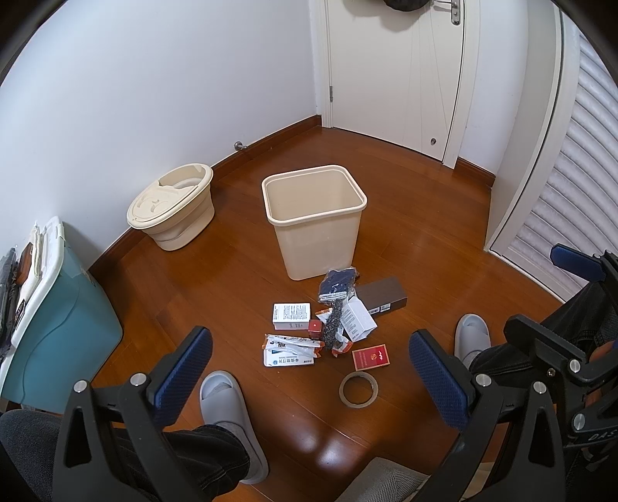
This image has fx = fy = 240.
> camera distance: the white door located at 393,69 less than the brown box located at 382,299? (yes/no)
no
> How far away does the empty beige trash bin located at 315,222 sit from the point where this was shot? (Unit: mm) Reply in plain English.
The camera is separated from the empty beige trash bin located at 315,222 by 531 mm.
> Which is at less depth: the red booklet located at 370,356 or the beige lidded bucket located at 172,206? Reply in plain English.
The nearer to the camera, of the red booklet located at 370,356 and the beige lidded bucket located at 172,206, is the red booklet.
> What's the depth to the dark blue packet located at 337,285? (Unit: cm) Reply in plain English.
Relative to the camera, the dark blue packet located at 337,285 sits at a depth of 62.2 cm.
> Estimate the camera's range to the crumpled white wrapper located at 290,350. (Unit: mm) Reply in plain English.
The crumpled white wrapper located at 290,350 lies at roughly 561 mm from the camera.
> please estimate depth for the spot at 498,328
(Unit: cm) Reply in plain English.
The depth of the spot at 498,328 is 54.9 cm.
